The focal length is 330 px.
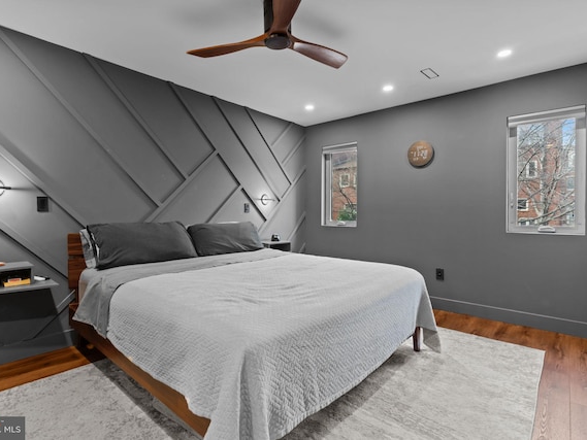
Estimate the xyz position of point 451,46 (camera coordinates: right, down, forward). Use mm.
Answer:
(1302, -1433, 2766)

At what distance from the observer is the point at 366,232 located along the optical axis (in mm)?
4592

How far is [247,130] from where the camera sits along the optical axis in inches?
169

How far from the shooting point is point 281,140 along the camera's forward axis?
4.82 metres

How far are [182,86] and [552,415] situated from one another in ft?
13.3

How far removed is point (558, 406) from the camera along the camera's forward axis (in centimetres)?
199

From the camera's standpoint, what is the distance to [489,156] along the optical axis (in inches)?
142

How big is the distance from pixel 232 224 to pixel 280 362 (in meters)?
2.47

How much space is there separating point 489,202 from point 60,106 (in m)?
4.22

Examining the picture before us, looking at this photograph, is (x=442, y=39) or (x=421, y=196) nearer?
(x=442, y=39)

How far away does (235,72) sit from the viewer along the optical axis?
3217mm

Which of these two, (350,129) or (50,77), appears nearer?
(50,77)

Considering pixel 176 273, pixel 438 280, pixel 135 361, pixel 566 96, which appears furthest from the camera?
pixel 438 280

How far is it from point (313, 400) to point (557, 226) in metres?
3.18

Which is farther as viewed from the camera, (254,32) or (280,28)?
(254,32)

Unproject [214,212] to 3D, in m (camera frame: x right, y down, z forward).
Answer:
(-0.95, -0.09, 3.89)

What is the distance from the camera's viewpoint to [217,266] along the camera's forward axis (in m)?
2.73

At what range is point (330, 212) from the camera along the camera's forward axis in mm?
5141

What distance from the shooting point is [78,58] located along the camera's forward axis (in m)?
2.80

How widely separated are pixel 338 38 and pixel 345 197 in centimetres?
261

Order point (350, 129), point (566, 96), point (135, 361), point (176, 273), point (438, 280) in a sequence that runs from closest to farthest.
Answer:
point (135, 361) → point (176, 273) → point (566, 96) → point (438, 280) → point (350, 129)

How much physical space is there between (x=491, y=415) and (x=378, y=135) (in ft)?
11.2

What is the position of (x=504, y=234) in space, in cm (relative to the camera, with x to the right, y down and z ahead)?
(220, 15, 351)
